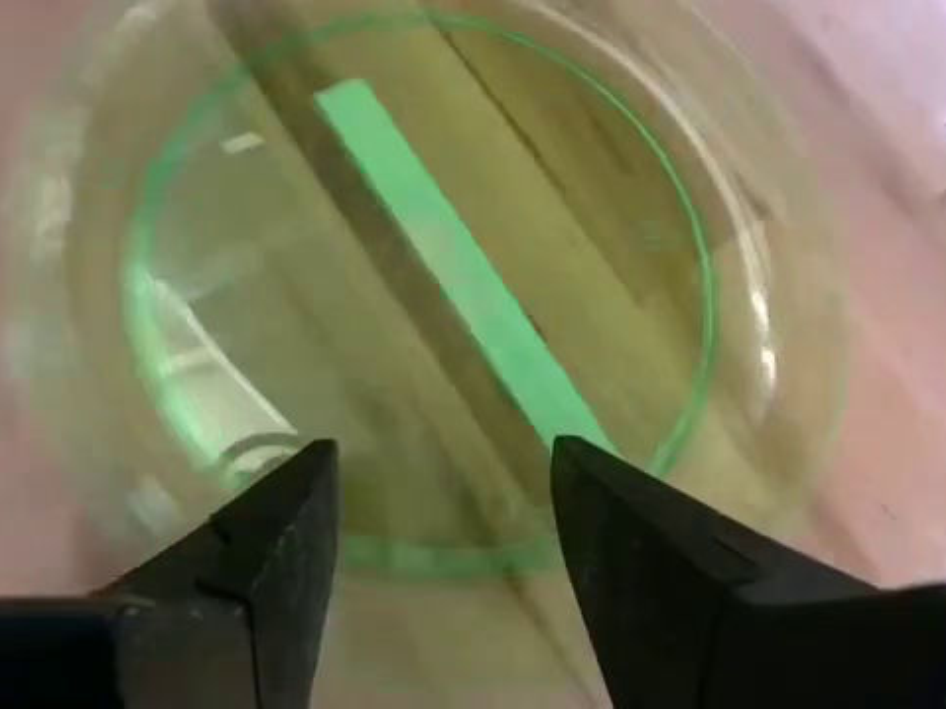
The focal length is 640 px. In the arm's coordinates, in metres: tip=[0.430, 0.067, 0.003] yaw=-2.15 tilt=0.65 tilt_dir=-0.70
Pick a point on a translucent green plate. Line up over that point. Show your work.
Translucent green plate: at (416, 296)
Where the gripper would land: (442, 470)
Error right in the image ≈ -0.004 m
Error up in the image ≈ 0.034 m
Image right, in the arm's axes = (cos(yaw), sin(yaw)) = (cos(-2.15), sin(-2.15)) = (-0.547, -0.837)
Image up, in the arm's axes = (-sin(yaw), cos(yaw)) = (0.837, -0.547)
Move = error right * image right + error up * image up = -0.004 * (-0.547, -0.837) + 0.034 * (0.837, -0.547) = (0.031, -0.015) m
Target = tip + move = (0.430, 0.067) + (0.031, -0.015) = (0.461, 0.052) m
Distance to move = sqrt(0.031^2 + (-0.015)^2) = 0.034 m
Lined up before the move (within 0.02 m)? 0.034 >= 0.02, so no
